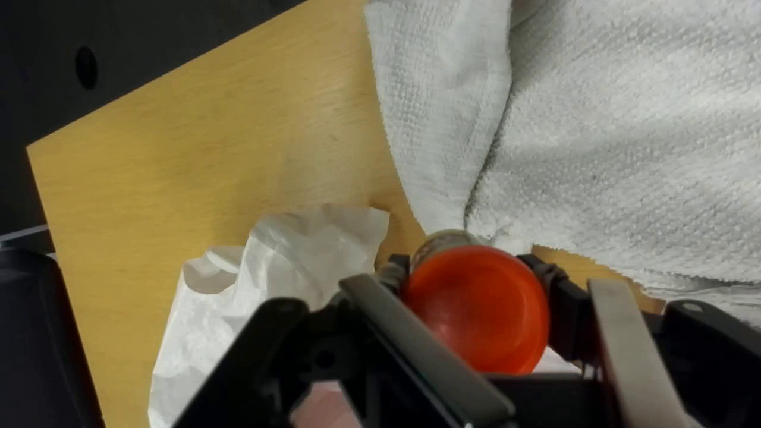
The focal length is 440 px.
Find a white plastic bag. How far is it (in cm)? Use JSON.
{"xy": [310, 247], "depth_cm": 25.6}
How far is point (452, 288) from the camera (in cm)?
13.5
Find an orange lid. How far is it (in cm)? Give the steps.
Position in the image: (474, 293)
Endpoints: (430, 256), (542, 354)
Size in the image = sqrt((542 - 430)^2 + (354 - 256)^2) = 149 px
True size ≈ 4.4 cm
Depth = focal length * true size / size in the image = 440 * 4.4 / 149 = 13.0 cm
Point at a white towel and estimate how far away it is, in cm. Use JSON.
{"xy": [582, 152], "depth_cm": 23.4}
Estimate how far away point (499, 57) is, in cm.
23.6
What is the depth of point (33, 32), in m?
2.495
